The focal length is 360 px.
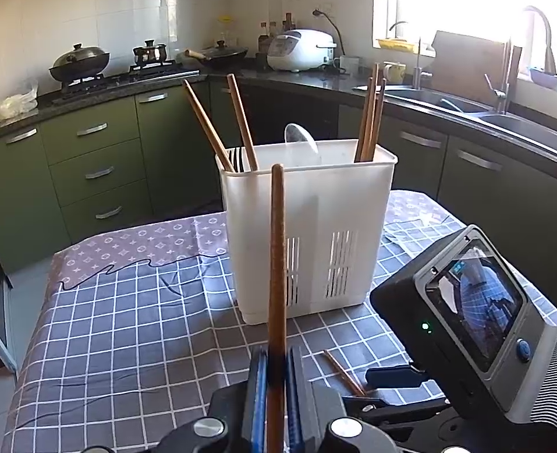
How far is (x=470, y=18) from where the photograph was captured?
1.180 m

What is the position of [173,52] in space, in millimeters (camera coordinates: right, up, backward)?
(-631, 1081, -1951)

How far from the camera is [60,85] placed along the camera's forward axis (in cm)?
166.5

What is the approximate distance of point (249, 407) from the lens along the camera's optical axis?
0.083m

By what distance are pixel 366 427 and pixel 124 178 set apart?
71.34 inches

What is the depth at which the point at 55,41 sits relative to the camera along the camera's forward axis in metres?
1.542

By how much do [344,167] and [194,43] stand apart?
7.356 feet

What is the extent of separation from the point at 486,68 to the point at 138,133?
155.7 cm

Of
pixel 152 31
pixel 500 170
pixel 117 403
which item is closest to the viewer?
pixel 117 403

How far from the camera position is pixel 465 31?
4.013ft

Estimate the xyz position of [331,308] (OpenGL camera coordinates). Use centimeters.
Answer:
(5.4, -8.2, -35.4)

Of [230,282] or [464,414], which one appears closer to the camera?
[464,414]

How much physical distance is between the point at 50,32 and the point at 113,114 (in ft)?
2.544

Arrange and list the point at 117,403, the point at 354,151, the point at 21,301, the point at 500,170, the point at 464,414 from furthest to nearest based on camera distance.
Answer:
the point at 21,301, the point at 500,170, the point at 354,151, the point at 117,403, the point at 464,414

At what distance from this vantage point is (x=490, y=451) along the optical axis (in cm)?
11.9

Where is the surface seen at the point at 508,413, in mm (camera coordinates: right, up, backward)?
(100, -76, -114)

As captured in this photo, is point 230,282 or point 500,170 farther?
point 500,170

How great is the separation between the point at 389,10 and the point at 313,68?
0.501m

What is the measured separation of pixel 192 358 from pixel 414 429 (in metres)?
0.210

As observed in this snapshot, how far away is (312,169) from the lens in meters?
0.266

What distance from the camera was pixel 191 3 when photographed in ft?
6.439

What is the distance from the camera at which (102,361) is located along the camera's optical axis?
0.294 metres

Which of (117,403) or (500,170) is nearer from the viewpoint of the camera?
(117,403)
